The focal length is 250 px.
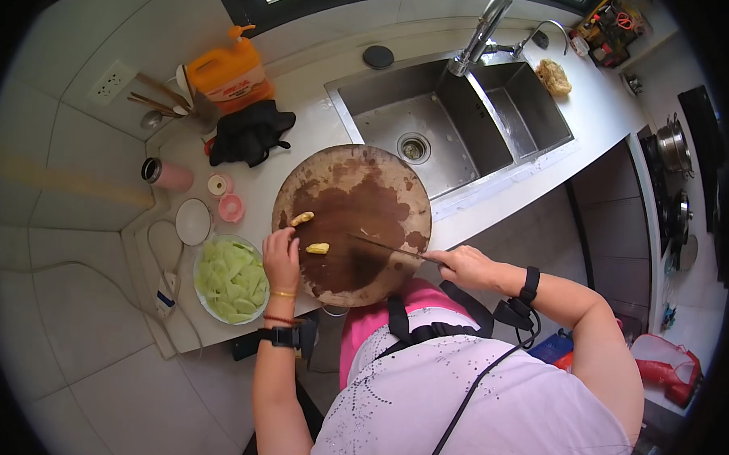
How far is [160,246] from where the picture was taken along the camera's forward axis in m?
0.497

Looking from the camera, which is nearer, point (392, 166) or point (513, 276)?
point (513, 276)

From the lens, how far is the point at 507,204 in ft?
1.863

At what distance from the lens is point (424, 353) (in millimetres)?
282

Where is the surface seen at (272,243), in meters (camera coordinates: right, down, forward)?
(-0.164, 0.029, 0.423)

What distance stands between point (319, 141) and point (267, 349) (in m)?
0.451

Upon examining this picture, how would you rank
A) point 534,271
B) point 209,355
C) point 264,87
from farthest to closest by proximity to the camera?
point 209,355, point 264,87, point 534,271

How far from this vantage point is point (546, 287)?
0.984 feet

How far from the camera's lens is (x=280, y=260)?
40.9 centimetres

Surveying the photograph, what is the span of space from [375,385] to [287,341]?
193mm

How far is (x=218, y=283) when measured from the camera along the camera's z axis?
461 mm

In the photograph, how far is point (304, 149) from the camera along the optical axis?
0.548 meters

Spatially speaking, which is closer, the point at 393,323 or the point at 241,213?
the point at 393,323

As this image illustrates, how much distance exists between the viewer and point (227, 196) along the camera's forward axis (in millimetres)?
506

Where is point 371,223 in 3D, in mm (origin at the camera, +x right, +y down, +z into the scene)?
(15, -9, 512)

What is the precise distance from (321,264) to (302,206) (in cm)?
12.6

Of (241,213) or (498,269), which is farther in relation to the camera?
(241,213)

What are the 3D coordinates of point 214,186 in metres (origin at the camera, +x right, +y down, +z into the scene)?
(-0.355, -0.098, 0.508)

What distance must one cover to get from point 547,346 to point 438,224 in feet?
5.056

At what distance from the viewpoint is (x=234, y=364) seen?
0.729 m

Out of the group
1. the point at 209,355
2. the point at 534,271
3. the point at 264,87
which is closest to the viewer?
the point at 534,271

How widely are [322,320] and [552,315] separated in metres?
1.159

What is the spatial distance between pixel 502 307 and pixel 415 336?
14.7 cm
